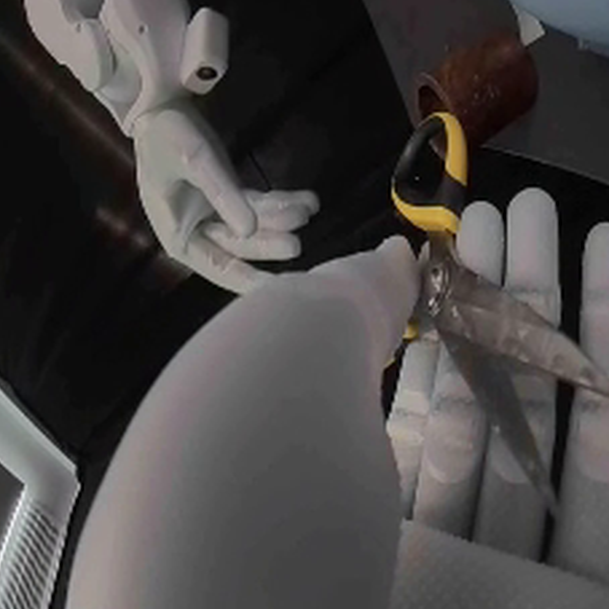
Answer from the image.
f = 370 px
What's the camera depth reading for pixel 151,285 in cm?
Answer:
Approximately 124.6 cm.
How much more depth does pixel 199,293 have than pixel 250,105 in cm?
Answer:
Approximately 24.9 cm.
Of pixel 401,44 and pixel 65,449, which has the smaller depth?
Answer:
Pixel 401,44.
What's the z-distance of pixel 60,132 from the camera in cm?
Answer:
Approximately 100.0 cm.
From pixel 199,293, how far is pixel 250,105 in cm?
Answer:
Approximately 54.8 cm.
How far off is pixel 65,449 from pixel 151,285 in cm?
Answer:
Approximately 74.9 cm.
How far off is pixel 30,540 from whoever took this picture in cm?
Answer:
Approximately 107.2 cm.
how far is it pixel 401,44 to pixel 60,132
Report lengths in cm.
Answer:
Approximately 107.5 cm.
